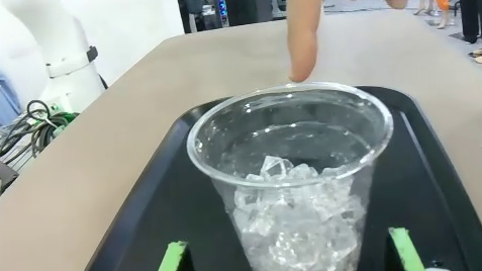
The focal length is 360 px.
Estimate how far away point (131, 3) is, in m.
1.603
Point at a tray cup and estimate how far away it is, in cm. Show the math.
Position in the image: (290, 152)
Endpoints: (264, 89), (358, 259)
Size in pixels = √((358 − 264)² + (259 − 89)²) = 194 px
Physical size ≈ 10.6 cm
Distance = focal length × physical size ÷ size in pixels = 360 × 10.6 ÷ 194 = 19.7 cm
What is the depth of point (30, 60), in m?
1.834
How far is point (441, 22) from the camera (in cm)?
356.5
